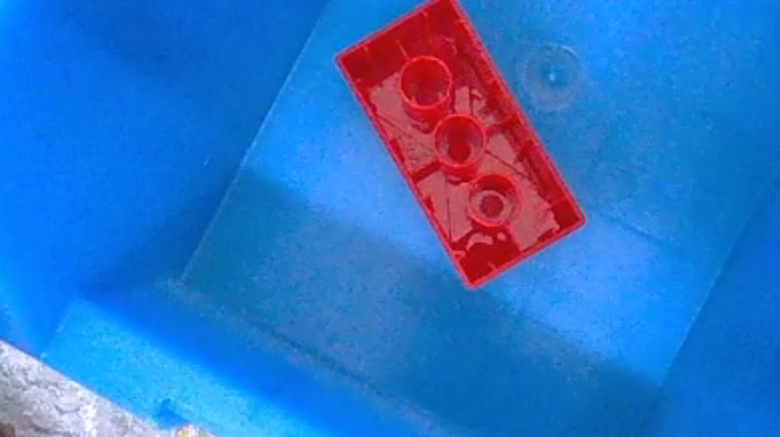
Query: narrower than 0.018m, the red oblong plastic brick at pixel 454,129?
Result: No.
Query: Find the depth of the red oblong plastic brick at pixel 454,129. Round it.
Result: ~19cm.
